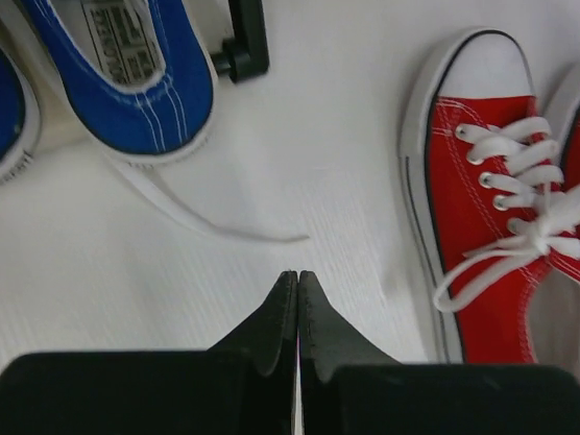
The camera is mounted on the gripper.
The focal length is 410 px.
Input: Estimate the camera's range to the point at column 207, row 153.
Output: I'd say 0.248 meters.
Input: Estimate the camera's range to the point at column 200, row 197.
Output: I'd say 0.245 meters.
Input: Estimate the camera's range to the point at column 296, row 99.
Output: I'd say 0.264 meters.
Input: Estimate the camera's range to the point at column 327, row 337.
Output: I'd say 0.086 meters.
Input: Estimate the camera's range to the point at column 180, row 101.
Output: I'd say 0.159 meters.
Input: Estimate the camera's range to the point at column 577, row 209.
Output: I'd say 0.216 meters.
